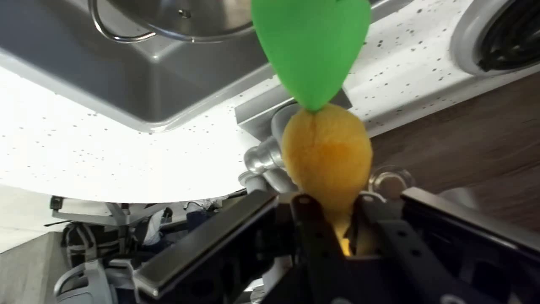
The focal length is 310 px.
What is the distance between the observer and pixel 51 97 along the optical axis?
23.3 centimetres

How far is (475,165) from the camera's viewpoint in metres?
0.333

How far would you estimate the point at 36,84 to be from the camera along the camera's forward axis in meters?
0.220

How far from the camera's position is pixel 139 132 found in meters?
0.291

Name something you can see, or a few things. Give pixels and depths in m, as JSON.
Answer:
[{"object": "carrot toy", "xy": [327, 148], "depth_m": 0.131}]

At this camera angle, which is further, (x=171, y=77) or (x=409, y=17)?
(x=171, y=77)

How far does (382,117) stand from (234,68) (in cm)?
17.6

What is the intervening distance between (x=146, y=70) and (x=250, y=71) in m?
0.110

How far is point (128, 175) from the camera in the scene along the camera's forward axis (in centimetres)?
35.9

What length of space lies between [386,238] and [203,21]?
0.176m

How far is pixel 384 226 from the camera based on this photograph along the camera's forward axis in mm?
103

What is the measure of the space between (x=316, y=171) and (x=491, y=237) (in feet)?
0.212

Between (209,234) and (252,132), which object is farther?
(252,132)

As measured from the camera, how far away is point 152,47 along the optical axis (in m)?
0.279

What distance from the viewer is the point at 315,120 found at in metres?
0.135

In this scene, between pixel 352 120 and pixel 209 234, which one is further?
pixel 352 120

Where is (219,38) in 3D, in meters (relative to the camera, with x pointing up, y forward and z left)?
(0.080, 0.217, 0.036)

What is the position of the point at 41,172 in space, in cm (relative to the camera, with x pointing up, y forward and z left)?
(-2.1, 32.2, 23.7)
